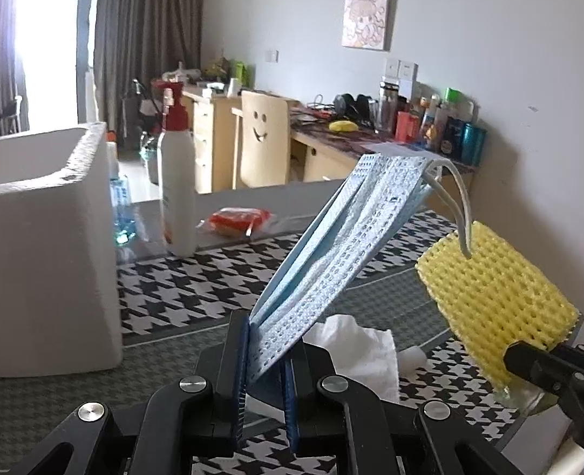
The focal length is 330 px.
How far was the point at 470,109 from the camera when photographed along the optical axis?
1.07m

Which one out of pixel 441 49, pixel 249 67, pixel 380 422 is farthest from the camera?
pixel 249 67

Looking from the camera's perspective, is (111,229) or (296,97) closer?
(111,229)

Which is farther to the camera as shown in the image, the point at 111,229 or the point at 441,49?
the point at 441,49

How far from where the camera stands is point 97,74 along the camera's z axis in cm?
273.0

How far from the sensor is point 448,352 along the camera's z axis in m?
0.29

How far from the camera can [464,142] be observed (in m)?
1.07

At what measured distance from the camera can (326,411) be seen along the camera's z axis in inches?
2.76

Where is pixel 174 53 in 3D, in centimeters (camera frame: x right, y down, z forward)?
(-125.1, -202.9, 309.1)

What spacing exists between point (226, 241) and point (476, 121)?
1.12 meters

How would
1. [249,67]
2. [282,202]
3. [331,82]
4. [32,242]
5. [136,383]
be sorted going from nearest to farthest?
[32,242] < [136,383] < [282,202] < [331,82] < [249,67]

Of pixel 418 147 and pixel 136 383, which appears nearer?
pixel 136 383

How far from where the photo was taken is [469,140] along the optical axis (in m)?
1.05

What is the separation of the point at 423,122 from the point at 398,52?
40.4 cm

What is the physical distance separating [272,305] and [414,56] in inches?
58.00

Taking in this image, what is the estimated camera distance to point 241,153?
4.628 feet

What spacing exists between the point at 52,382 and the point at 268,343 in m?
0.23

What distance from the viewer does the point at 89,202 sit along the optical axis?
164 millimetres

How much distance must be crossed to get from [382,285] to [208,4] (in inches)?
143.37

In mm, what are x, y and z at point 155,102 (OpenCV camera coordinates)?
(-1252, -1264, 2739)

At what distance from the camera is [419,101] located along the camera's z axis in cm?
122.3

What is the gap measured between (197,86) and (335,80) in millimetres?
1273

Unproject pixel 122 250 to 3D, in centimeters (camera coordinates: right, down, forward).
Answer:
(-20.7, 1.6, 37.2)
